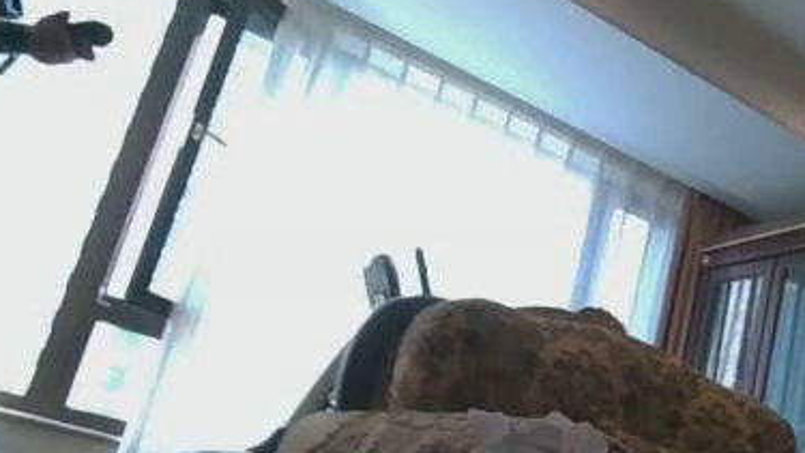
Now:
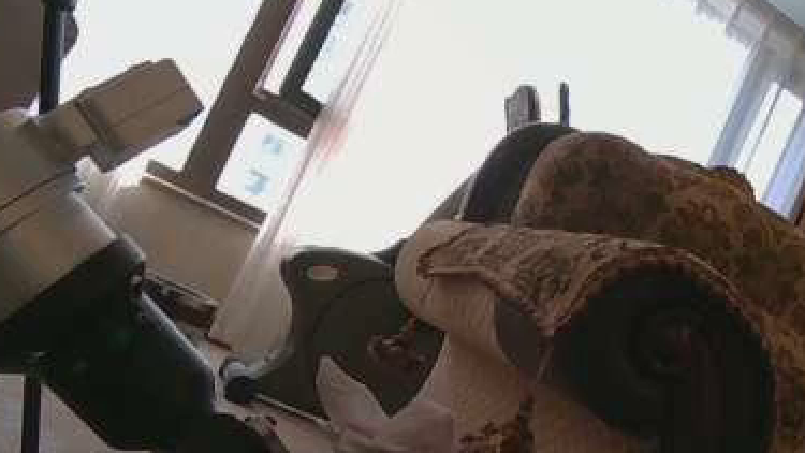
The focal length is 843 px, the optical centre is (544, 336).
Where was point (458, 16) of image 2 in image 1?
[301, 194]
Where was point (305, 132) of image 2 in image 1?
[158, 332]
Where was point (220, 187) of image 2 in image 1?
[71, 404]
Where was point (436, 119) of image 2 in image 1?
[295, 297]
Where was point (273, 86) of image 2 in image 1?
[118, 291]
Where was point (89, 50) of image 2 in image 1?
out of view
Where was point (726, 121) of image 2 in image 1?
[580, 253]
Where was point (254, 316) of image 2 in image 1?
out of view
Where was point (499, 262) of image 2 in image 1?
out of view
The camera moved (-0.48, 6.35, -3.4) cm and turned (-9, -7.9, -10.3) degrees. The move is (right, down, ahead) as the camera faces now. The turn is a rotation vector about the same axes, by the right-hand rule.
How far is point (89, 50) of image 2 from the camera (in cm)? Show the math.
Same point in image 1: out of view, so can't triangulate
Depth by eye ≈ 293.0 cm
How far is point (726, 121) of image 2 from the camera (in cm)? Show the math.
Same point in image 1: (580, 253)
Lens distortion: small
Without the rotation = (580, 253) rotated by (9, 7.9, 10.3) degrees = (727, 133)
Parallax in y = 133 − 121 = 12 px
Pixels from centre = 133 − 336 = -203 px
Depth = (focal length × move down − pixels from centre × move ahead) / parallax = (843 × 6.35 − (-203) × (-3.4)) / 12 = (5353.05 − 690.2) / 12 = 4662.85 / 12 = 388.6 cm
